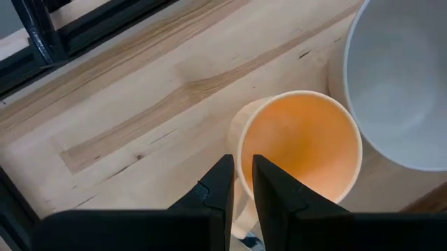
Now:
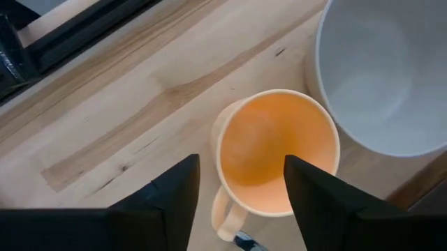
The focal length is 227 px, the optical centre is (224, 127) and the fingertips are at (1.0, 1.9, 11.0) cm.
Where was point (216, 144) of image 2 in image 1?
[238, 141]
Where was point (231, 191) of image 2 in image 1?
[248, 189]
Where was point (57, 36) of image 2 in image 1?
[86, 21]
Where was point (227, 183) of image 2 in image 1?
[245, 181]
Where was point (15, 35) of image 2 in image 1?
[48, 17]
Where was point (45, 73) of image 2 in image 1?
[71, 57]
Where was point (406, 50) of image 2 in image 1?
[435, 63]
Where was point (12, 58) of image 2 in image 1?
[44, 39]
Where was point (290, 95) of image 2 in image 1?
[316, 97]
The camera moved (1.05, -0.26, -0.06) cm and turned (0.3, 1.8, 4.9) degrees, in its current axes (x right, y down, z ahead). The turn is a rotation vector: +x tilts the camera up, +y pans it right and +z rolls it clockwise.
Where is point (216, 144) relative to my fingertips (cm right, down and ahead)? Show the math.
Same point in image 1: (238, 141)
Lens distortion: small
Corrected for the turn = (238, 141) rotated by (-0.3, -1.8, -4.9) degrees = (232, 141)
Shift in x = 232 - 216 = 16 px
Pixels from centre = 232 - 224 = 8 px
Depth = (focal length · move right - pixels from centre · move ahead) / shift = (227 · 1.05 - 8 · (-0.06)) / 16 = (238.35 - (-0.48)) / 16 = 238.83 / 16 = 14.9 cm
Right of the camera = (x - centre x) · depth / focal length = (216 - 224) · 14.9 / 227 = -0.5 cm
Down from the camera = (y - centre y) · depth / focal length = (144 - 127) · 14.9 / 227 = 1.1 cm
From the fingertips = (right, down, depth) - fingertips = (-0.5, 1.1, 14.9) - (1.0, 1.9, 11.0) = (-1.5, -0.8, 3.9) cm
Is that point where the fingertips would close? no
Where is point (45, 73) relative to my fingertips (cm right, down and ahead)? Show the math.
Same point in image 1: (71, 57)
Lens distortion: small, but the shift is too small to rely on once the turn is undone
Depth by eye ≈ 20.6 cm
Right of the camera ≈ -16.6 cm
Down from the camera ≈ -5.0 cm
From the fingertips = (right, down, depth) - fingertips = (-16.6, -5.0, 20.6) - (1.0, 1.9, 11.0) = (-17.6, -6.9, 9.6) cm
Is that point where the fingertips would close? no
